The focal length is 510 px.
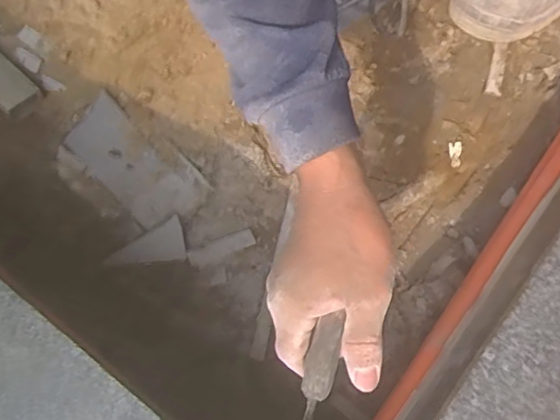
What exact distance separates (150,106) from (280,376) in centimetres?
30.2

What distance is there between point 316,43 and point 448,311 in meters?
0.245

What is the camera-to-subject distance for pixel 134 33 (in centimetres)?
52.5

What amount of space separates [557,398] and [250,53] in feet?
0.897

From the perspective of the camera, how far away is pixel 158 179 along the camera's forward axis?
21.30 inches

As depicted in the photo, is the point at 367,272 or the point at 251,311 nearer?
the point at 367,272

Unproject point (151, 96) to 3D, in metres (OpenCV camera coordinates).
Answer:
(-0.133, -0.118, 0.531)

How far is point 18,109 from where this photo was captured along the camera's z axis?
0.527m

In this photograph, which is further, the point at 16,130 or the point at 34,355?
the point at 16,130

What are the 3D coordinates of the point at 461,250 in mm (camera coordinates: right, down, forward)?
(174, 38, 489)

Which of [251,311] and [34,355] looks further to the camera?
[251,311]

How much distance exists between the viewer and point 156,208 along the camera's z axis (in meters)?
0.539

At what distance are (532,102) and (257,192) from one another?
0.291 m

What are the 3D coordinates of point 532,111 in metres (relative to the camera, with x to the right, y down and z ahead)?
(0.251, -0.097, 0.507)

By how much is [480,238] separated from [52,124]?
1.471ft

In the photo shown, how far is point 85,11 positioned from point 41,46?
0.222 ft

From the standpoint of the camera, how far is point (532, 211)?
0.401m

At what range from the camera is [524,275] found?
336 millimetres

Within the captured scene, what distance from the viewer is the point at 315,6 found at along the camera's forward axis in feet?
0.996

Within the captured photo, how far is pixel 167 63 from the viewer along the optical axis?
530 millimetres

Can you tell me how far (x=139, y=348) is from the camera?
1.575 feet
